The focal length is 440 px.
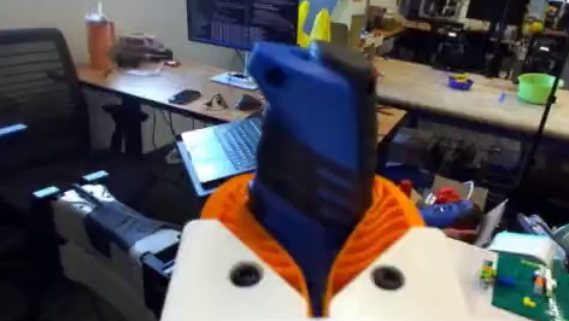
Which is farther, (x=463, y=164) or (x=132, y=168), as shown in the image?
(x=463, y=164)

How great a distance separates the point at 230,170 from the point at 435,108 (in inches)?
52.27

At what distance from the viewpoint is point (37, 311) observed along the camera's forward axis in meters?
1.60

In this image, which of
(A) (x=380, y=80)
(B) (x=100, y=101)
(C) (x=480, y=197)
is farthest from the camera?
(A) (x=380, y=80)

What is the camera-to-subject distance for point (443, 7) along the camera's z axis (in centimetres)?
424.8

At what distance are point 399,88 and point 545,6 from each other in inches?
130.29

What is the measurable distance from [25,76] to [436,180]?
159.3cm

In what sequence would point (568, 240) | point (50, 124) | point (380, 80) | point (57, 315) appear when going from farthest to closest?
point (380, 80) > point (50, 124) > point (57, 315) > point (568, 240)

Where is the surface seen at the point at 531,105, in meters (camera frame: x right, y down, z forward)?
(1.251, -0.279, 2.180)

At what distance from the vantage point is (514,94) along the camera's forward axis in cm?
234.3

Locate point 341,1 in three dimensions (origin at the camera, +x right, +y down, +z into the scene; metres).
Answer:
(0.316, -0.873, 2.396)

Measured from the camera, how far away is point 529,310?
69.0cm

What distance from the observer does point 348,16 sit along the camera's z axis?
2317 mm

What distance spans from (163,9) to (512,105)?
2.00 metres

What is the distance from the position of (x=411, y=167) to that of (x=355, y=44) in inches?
31.72

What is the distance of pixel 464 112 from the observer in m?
2.01

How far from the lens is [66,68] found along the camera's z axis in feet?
6.21

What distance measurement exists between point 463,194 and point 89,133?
5.280 feet

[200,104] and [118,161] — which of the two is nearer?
[200,104]

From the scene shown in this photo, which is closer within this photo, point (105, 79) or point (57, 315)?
point (57, 315)

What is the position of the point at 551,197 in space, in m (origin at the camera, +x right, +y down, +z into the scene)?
(1.276, 0.176, 2.057)

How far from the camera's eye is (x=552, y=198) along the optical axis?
2.05 metres

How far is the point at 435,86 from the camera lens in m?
2.38
